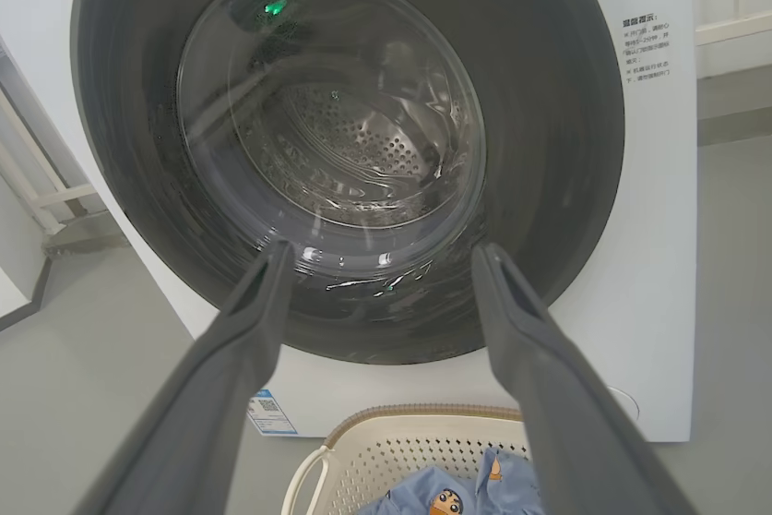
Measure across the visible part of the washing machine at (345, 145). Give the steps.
True span ≈ 60.3 cm
Edge pixels: (68, 145), (695, 145)
Span in pixels = 695 - 68 = 627 px
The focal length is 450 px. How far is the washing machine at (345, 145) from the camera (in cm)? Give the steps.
Depth = focal length × true span / span in pixels = 450 × 60.3 / 627 = 43.3 cm
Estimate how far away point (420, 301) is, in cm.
44.9
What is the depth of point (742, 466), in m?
0.487
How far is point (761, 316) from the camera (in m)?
0.637
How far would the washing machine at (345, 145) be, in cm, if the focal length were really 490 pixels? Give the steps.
Depth = focal length × true span / span in pixels = 490 × 60.3 / 627 = 47.1 cm
